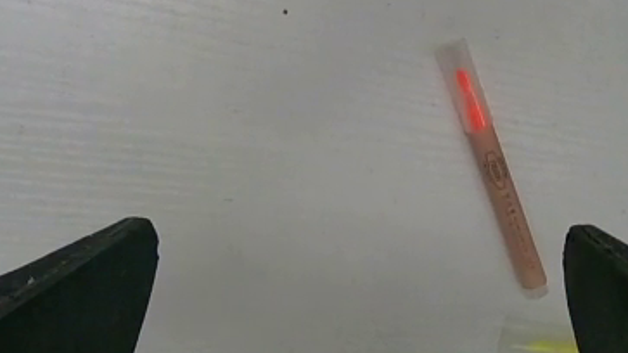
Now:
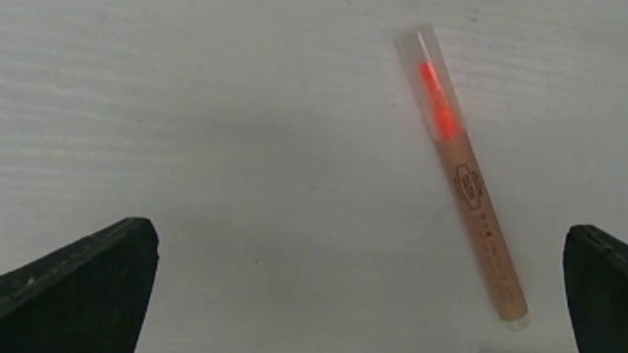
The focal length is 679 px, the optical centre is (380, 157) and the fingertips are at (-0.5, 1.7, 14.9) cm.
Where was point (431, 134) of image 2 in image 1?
[464, 128]
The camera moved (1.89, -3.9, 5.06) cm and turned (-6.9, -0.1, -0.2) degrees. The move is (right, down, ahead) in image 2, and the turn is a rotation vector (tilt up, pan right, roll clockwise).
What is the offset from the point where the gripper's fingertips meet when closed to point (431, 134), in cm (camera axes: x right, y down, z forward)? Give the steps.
In image 1: (464, 128)
Lens distortion: small
With the camera's turn undone = (464, 128) rotated by (6.9, 0.1, 0.2) degrees = (467, 46)
Shift in y = 46 − 134 = -88 px
Pixels from centre = 46 − 157 = -111 px
Depth = (focal length × move down − pixels from centre × move ahead) ÷ shift = (679 × (-3.9) − (-111) × 5.06) ÷ (-88) = (-2648.1 − (-561.66)) ÷ (-88) = -2086.44 ÷ (-88) = 23.7 cm
Right of the camera = (x − centre x) × depth ÷ focal length = (431 − 380) × 23.7 ÷ 679 = 1.8 cm
Down from the camera = (y − centre y) × depth ÷ focal length = (134 − 157) × 23.7 ÷ 679 = -0.8 cm
Offset = (right, down, depth) − fingertips = (1.8, -0.8, 23.7) − (-0.5, 1.7, 14.9) = (2.3, -2.5, 8.8) cm
Would the fingertips close on that exact spot? no
